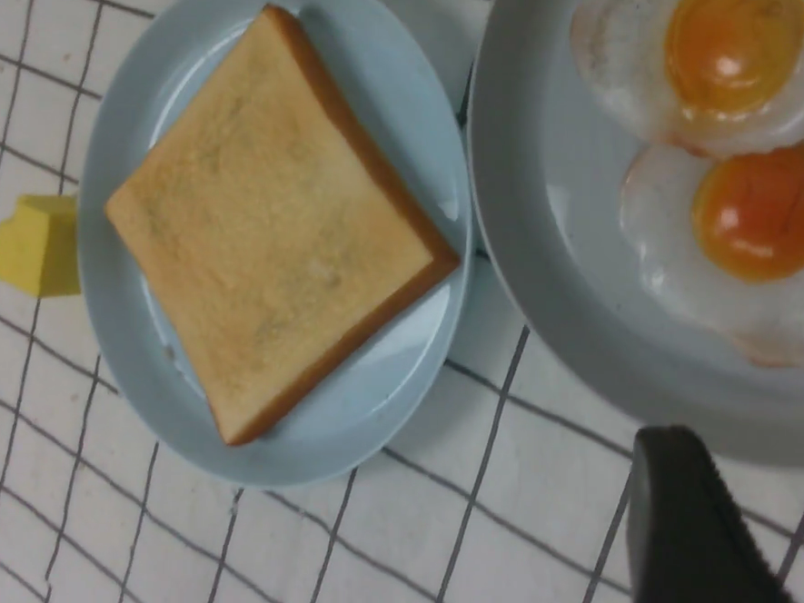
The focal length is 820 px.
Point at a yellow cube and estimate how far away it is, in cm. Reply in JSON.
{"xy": [35, 245], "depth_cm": 34.4}
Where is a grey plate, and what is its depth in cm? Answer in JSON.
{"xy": [775, 415], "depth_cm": 22.8}
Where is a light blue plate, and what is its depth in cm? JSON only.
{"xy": [359, 406], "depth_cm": 30.6}
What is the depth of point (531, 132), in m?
0.266
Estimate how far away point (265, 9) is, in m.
0.300
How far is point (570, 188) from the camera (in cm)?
26.2
